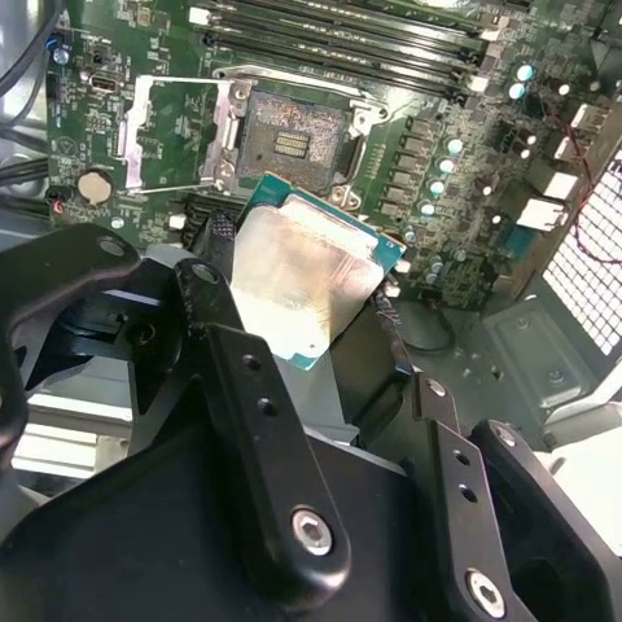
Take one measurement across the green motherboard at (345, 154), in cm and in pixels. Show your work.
True span ~ 29.9 cm
Edges: (51, 154), (564, 154)
Apparent span = 564 - 51 = 513 px
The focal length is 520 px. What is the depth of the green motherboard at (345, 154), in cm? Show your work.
Distance = focal length * true span / apparent span = 520 * 29.9 / 513 = 30.3 cm
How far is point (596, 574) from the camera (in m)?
0.083
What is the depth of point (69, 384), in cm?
23.0
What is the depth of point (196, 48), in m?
0.275
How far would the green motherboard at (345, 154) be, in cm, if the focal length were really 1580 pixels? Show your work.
Distance = focal length * true span / apparent span = 1580 * 29.9 / 513 = 92.1 cm
